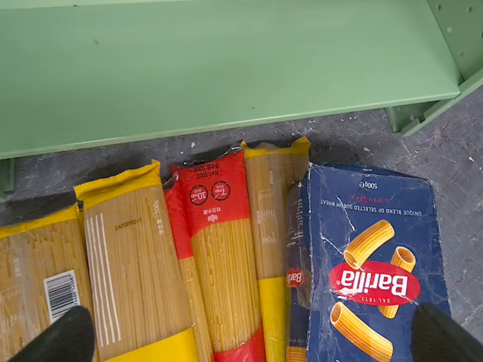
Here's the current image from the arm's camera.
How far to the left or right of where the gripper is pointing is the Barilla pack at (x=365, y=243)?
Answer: Estimate: 10.7 cm to the right.
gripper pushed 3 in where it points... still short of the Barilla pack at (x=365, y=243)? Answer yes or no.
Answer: yes
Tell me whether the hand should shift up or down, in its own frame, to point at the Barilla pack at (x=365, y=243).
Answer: It's down.
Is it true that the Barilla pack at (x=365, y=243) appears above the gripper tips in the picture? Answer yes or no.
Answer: Yes.
